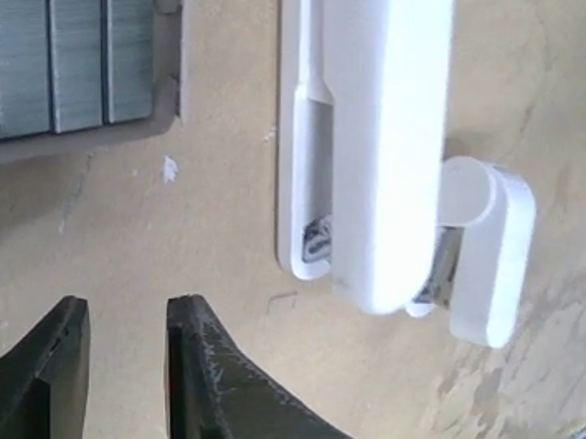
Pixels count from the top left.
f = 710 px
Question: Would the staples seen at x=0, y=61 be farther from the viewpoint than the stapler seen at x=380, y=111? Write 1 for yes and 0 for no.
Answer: 0

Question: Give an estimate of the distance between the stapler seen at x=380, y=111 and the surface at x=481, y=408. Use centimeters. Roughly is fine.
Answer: 26 centimeters.

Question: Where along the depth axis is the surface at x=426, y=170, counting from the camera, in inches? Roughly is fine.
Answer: 8 inches.

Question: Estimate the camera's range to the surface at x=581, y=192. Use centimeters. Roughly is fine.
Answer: 39 centimeters.

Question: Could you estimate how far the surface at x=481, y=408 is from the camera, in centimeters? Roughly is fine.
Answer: 39 centimeters.

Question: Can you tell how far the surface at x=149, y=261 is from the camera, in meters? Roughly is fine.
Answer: 0.19 meters.

